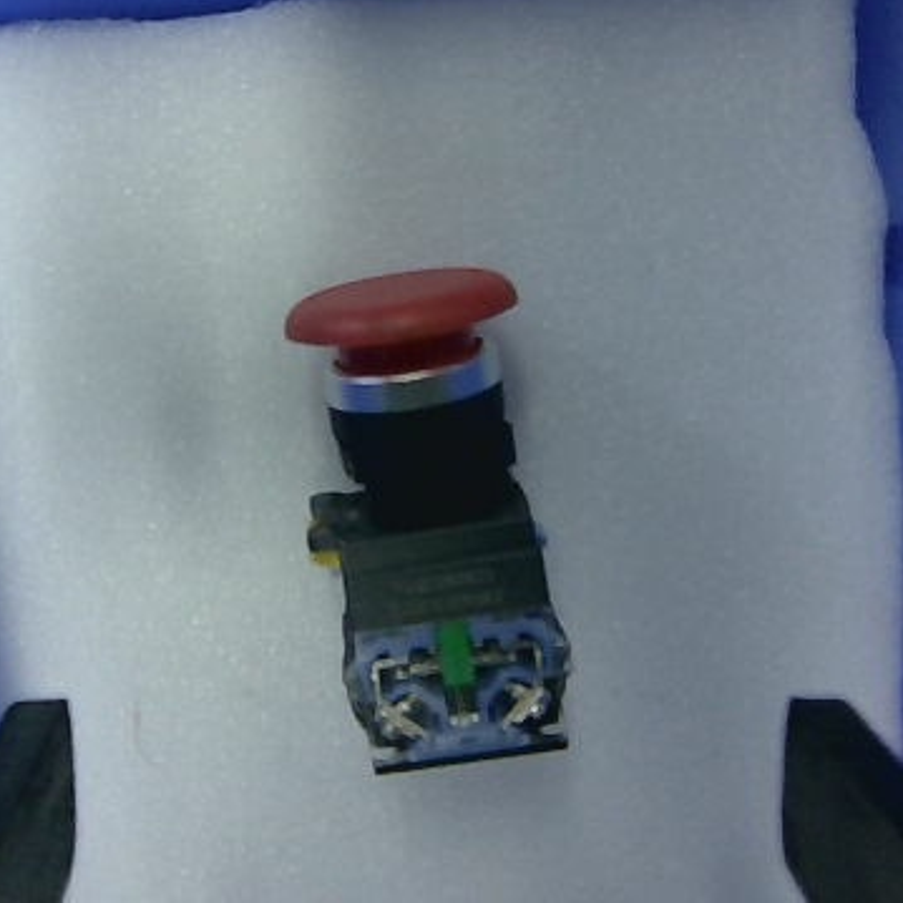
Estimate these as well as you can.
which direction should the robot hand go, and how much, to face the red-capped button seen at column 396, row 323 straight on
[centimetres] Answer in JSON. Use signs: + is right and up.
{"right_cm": -0.5, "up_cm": 5.2}
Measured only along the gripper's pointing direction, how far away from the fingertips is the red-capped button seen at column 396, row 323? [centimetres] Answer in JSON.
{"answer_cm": 2.4}
